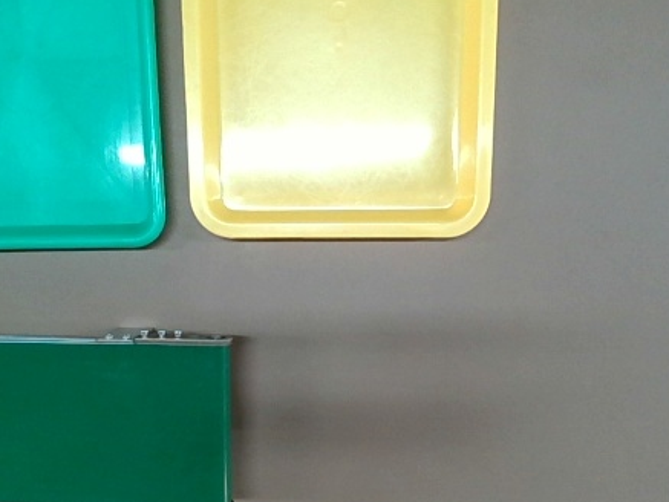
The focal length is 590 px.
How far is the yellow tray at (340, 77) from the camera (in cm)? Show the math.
Physical size: about 26.2 cm
Edge pixels: (187, 100), (493, 100)
Size in the image = 493 - 187 = 306 px
Distance = focal length * physical size / size in the image = 590 * 26.2 / 306 = 50.5 cm
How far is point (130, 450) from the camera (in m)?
0.520
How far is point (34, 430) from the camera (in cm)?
51.7
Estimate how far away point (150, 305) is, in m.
0.565
